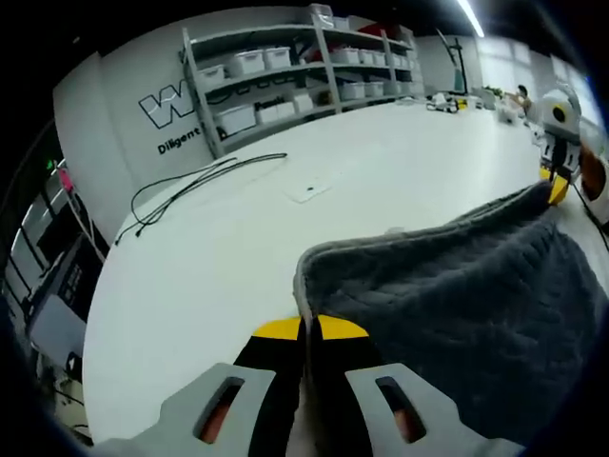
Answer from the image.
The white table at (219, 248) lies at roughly 24 cm from the camera.
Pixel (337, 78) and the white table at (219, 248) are 355 cm apart.
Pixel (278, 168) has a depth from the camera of 42 cm.
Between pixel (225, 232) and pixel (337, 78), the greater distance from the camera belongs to pixel (337, 78).
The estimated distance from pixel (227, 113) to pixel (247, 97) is 60 cm.
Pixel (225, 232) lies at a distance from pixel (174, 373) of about 19 cm.
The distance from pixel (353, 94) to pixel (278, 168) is 282 cm.
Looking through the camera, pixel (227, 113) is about 172 cm away.
